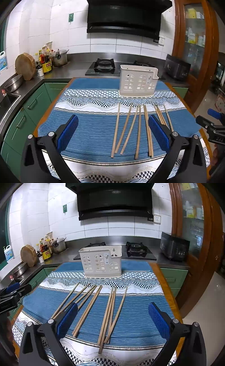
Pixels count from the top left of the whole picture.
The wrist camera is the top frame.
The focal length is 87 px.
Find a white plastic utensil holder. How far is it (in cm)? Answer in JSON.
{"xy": [138, 83], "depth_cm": 38.9}
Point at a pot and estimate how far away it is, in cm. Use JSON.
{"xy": [59, 57], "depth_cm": 79.7}
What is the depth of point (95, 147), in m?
0.212
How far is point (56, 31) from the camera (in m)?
0.798
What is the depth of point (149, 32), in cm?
83.1
